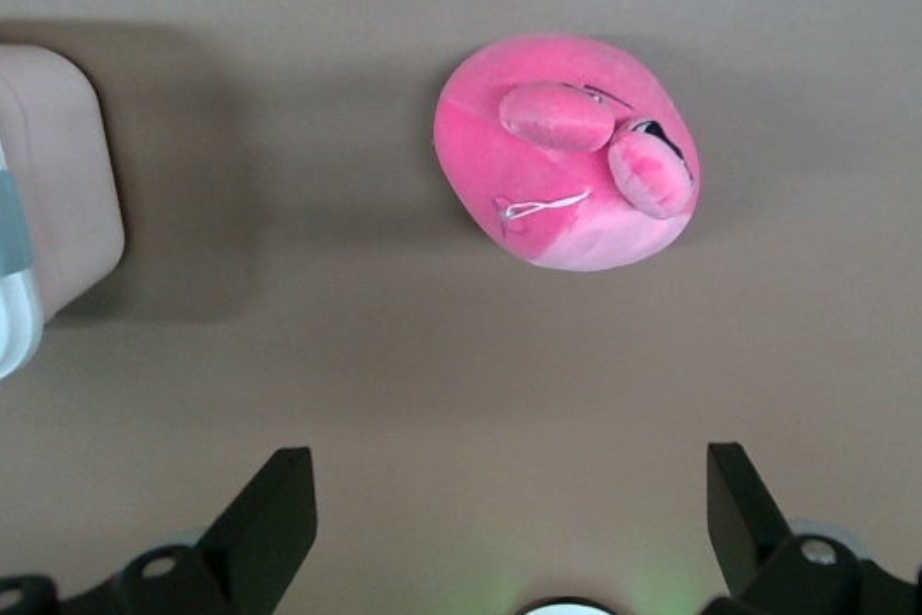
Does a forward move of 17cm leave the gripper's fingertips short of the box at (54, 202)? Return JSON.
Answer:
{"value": true}
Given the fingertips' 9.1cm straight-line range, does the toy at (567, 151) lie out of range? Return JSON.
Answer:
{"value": true}
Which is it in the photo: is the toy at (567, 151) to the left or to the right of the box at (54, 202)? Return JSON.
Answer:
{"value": "right"}
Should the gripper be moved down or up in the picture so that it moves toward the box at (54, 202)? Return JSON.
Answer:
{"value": "up"}
